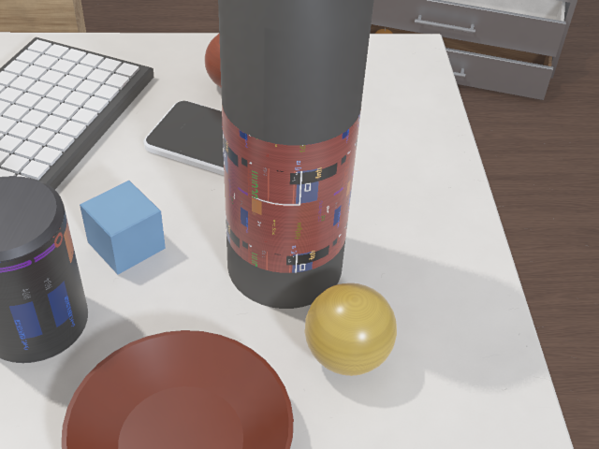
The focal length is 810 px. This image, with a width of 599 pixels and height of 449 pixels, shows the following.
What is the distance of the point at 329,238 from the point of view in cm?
55.4

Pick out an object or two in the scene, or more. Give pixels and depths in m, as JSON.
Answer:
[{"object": "ball", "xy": [350, 329], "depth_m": 0.513}, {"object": "block", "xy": [123, 226], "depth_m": 0.584}]

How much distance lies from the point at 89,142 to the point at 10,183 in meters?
0.190

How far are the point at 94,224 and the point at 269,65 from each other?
218 millimetres

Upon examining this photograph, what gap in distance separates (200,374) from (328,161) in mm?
167

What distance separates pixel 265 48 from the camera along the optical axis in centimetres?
43.6

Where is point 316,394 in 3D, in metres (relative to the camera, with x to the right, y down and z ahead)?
(0.012, 0.113, 0.542)

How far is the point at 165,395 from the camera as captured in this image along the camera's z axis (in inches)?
20.97

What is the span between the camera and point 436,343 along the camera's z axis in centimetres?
57.5

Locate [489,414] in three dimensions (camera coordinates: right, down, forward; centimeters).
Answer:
(12.5, 12.6, 53.7)

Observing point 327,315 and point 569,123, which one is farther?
point 569,123

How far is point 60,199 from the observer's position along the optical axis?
0.509 metres

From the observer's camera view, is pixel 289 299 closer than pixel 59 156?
Yes

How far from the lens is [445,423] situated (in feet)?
1.742

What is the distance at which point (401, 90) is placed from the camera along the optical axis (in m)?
0.785

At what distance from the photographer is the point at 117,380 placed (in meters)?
0.526

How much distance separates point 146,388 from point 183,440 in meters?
0.045

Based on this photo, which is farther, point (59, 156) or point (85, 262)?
point (59, 156)
